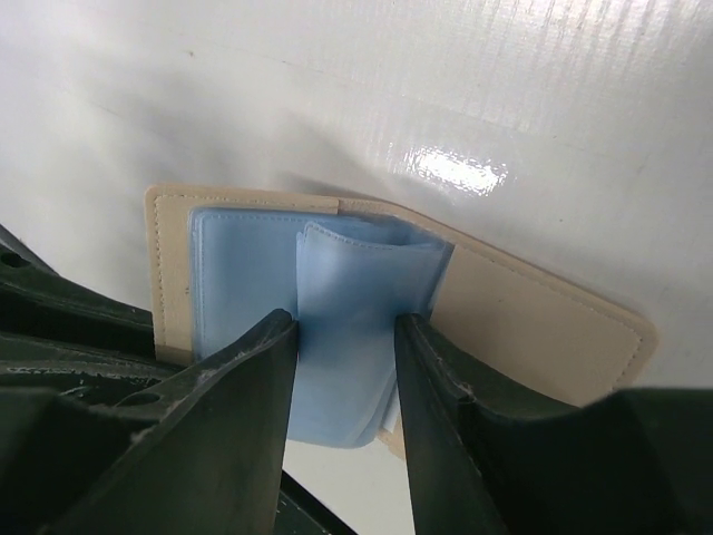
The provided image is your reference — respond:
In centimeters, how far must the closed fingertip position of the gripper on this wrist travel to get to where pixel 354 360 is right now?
1.3

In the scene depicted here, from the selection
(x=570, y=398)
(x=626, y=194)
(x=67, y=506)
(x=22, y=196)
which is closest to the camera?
(x=67, y=506)

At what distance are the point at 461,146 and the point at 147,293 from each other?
0.676 ft

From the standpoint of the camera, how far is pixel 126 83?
193mm

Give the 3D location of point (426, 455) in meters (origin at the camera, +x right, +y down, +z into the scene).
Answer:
(0.014, 0.040, 0.094)

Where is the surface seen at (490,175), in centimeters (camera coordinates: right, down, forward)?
(3.7, -2.6, 12.4)

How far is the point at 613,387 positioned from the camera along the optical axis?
12.5 cm

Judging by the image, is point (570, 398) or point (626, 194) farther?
point (570, 398)

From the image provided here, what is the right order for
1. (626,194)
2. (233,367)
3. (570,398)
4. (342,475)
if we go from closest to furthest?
1. (233,367)
2. (626,194)
3. (570,398)
4. (342,475)

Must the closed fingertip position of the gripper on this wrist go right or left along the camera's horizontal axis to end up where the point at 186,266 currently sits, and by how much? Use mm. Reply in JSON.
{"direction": "left", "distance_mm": 51}

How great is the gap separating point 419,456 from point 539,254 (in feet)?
0.213

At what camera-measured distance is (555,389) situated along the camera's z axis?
133 mm

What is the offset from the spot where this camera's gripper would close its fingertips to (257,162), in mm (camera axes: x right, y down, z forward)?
(-36, -59, 19)

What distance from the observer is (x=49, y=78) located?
227mm

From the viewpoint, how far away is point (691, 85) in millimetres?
94

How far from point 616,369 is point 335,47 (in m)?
0.125

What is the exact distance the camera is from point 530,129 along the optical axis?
0.114m

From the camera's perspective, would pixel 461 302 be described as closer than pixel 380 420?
Yes

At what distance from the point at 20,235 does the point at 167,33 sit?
0.248m

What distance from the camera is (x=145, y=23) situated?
0.572 feet

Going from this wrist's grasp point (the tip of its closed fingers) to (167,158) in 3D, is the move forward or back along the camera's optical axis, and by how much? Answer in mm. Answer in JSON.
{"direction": "forward", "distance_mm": 47}

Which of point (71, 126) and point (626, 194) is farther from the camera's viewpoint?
point (71, 126)

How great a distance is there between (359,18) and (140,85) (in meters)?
0.113

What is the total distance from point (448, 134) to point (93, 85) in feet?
0.597

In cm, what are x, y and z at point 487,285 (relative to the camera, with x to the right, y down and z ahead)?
(3.9, 0.6, 13.4)

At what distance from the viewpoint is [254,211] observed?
0.131m

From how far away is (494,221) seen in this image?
128mm
